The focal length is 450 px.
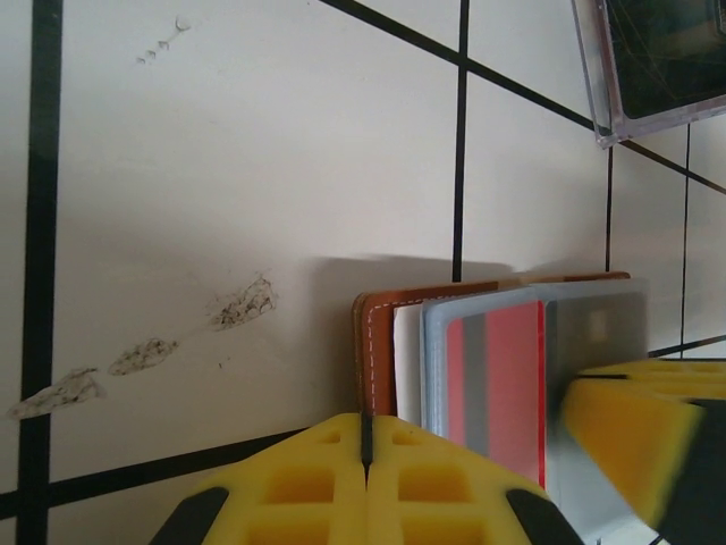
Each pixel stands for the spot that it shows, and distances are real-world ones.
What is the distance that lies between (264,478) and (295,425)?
0.031m

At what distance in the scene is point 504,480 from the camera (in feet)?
0.213

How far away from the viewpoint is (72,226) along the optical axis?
7.2 centimetres

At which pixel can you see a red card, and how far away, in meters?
(505, 380), 0.119 meters

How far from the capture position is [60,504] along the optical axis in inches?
2.85

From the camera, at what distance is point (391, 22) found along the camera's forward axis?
0.114 metres

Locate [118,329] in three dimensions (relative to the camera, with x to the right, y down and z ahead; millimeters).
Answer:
(-42, 9, 77)

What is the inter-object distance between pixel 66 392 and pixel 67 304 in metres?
0.014

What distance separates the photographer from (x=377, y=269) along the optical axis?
11.3 centimetres

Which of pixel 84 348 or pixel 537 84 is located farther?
pixel 537 84

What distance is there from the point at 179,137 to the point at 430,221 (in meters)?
0.068

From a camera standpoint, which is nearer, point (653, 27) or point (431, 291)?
point (431, 291)

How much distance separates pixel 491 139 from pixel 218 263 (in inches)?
3.78

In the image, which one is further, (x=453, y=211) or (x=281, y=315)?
(x=453, y=211)

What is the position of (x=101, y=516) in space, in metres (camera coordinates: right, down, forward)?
(-0.044, 0.041, 0.076)

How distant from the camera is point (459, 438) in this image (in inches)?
4.21

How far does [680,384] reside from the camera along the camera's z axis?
0.131 meters

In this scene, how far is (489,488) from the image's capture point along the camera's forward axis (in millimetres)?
63
